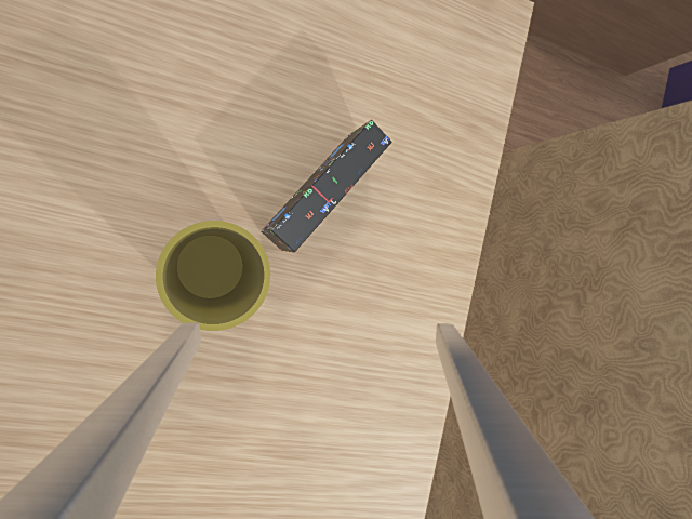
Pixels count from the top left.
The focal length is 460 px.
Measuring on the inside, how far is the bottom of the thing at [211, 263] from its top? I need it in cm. About 8.4 cm
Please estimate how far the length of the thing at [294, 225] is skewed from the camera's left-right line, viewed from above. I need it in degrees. About 48°
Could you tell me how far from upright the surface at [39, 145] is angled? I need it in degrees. About 90°
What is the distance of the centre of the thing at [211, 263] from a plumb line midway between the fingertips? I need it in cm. About 2.4 cm
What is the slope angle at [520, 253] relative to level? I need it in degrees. About 90°
